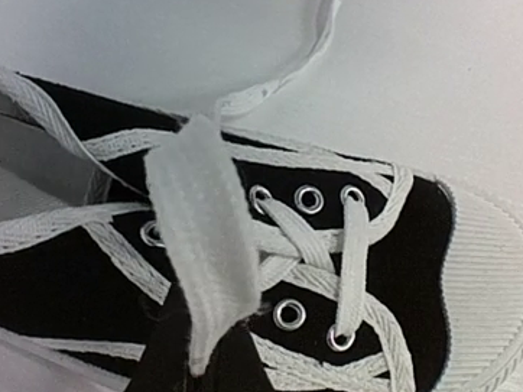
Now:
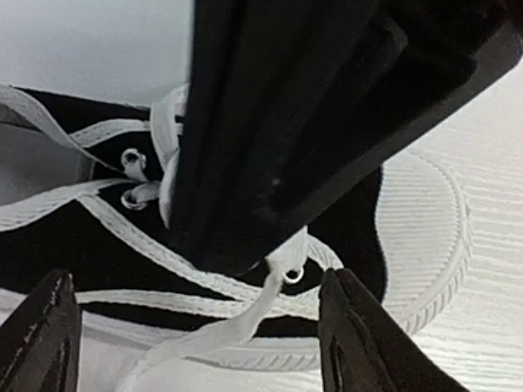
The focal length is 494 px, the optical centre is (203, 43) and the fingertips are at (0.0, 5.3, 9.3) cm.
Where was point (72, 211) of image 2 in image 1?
[76, 241]
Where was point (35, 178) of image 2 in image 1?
[37, 190]
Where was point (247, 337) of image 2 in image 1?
out of view
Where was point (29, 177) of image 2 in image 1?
[30, 187]
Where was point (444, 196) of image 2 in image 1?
[519, 253]
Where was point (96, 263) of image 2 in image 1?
[98, 308]
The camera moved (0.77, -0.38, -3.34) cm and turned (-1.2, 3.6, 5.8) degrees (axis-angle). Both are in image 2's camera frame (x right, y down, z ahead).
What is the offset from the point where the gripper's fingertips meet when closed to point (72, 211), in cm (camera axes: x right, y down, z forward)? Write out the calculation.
Match in image 1: (76, 241)
Lens distortion: large, but it has little effect on this depth
Without the rotation = (76, 241) rotated by (1.2, -3.6, -5.8) degrees = (64, 246)
Shift in y = 246 - 211 = 35 px
Pixels from centre = 246 - 43 = 203 px
Depth = (focal length × move down - pixels from centre × move ahead) / shift = (494 × (-0.38) - 203 × (-3.34)) / 35 = (-187.72 - (-678.02)) / 35 = 490.3 / 35 = 14.0 cm
Right of the camera ≈ -3.9 cm
Down from the camera ≈ 5.1 cm
Offset = (right, down, depth) - fingertips = (-3.9, 5.1, 14.0) - (0.0, 5.3, 9.3) = (-3.9, -0.2, 4.7) cm
If I closed now, would that point be between the fingertips? no
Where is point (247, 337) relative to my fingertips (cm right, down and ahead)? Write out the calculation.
Match in image 1: out of view, so can't triangulate
Depth by eye ≈ 13.7 cm
Right of the camera ≈ 1.4 cm
Down from the camera ≈ 9.3 cm
Offset = (right, down, depth) - fingertips = (1.4, 9.3, 13.7) - (0.0, 5.3, 9.3) = (1.4, 4.0, 4.4) cm
If I closed now, would that point be between the fingertips? no
